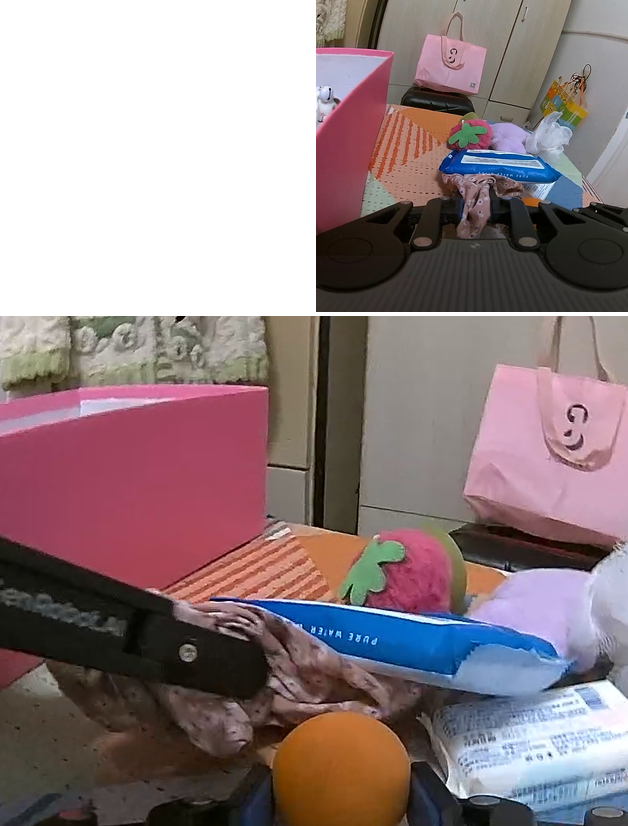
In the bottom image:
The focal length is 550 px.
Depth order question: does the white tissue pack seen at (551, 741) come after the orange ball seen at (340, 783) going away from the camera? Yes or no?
yes

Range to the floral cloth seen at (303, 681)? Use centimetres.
Somewhere near 17.5 cm.

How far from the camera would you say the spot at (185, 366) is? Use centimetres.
About 105.3 cm.

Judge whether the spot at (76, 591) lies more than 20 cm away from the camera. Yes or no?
no

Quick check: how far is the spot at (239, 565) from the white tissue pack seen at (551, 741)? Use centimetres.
My estimate is 24.5 cm.

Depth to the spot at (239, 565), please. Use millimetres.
Somewhere near 368 mm.

